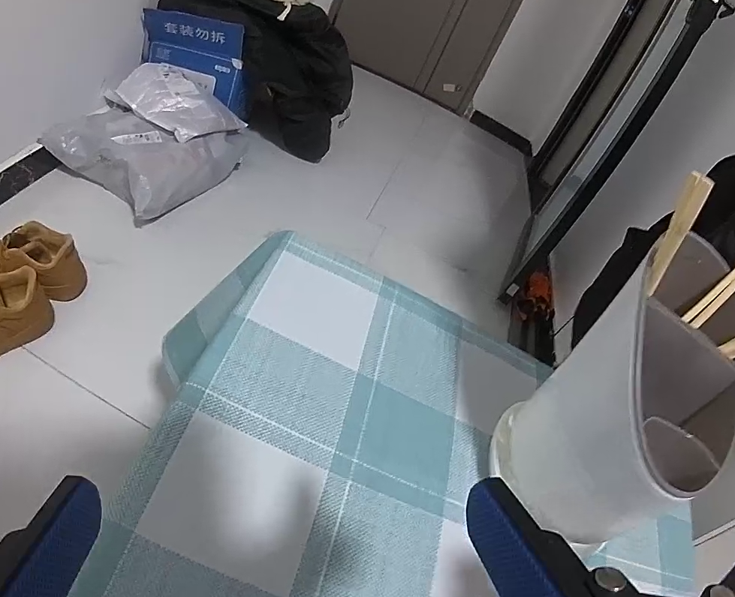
- What depth does the camera see pixel x=5, y=596 at? Tell me briefly.
- Estimated at 0.046 meters.
- Measure how far pixel x=490, y=43 and pixel x=269, y=0 are from each other. Answer in a sentence.
- It comes to 1.470 meters.
- From pixel x=592, y=124, how far is pixel x=365, y=14? Tell me briefly.
- 1.278 meters or so.
- Need depth of pixel x=490, y=43 from the camera. Tell me briefly.
- Approximately 2.045 meters.
- Next, the distance between pixel x=303, y=56 and pixel x=183, y=257. Tell me briefly.
- About 0.640 meters, straight-line.
